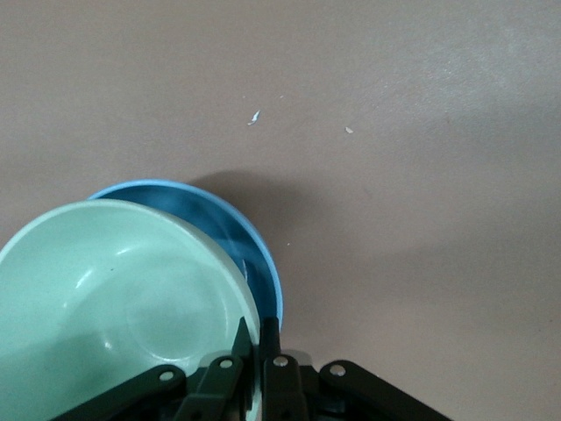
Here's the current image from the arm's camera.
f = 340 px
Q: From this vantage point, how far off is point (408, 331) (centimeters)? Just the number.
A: 23.0
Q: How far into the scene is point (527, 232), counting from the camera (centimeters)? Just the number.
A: 21.0
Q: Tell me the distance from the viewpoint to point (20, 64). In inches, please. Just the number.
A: 8.8
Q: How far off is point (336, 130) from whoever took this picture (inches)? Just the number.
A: 8.3
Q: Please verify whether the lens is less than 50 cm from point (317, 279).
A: Yes
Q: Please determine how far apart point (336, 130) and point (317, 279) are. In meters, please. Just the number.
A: 0.098
